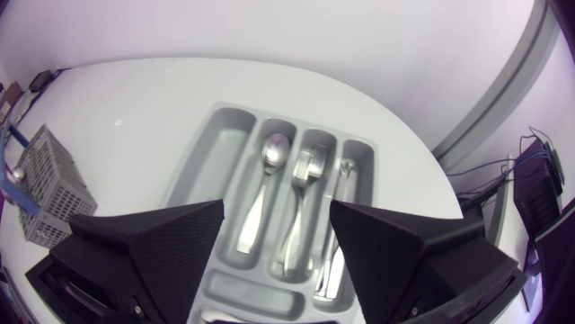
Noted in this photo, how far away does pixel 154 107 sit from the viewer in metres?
0.393

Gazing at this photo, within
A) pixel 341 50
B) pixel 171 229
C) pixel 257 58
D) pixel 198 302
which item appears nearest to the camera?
pixel 171 229

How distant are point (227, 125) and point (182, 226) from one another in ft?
1.007

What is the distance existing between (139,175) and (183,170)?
12.3 cm

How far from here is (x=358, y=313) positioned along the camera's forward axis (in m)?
0.211

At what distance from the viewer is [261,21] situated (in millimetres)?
426

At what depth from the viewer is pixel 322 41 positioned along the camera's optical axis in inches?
17.80

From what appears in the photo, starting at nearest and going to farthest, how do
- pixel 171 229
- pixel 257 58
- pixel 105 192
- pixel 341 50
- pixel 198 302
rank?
pixel 171 229
pixel 198 302
pixel 105 192
pixel 341 50
pixel 257 58

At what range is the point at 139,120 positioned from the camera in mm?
371

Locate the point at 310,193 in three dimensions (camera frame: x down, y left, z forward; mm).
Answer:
(64, -49, 313)

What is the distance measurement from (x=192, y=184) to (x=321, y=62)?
0.432 meters

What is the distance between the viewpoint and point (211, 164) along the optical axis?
330 millimetres

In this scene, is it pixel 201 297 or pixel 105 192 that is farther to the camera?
pixel 105 192

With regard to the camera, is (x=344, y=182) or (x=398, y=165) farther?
(x=398, y=165)

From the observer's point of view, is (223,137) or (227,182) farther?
(223,137)

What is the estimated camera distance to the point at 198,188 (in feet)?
0.994

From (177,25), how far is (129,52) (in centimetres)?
24.2

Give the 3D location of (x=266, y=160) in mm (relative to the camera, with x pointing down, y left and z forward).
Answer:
(14, 21, 327)

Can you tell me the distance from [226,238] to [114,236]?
0.246 metres

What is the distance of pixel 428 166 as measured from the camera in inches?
14.49

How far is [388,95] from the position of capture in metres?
0.546

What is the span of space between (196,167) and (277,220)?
148 millimetres

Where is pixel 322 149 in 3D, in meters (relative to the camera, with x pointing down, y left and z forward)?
(-0.003, -0.073, 0.337)
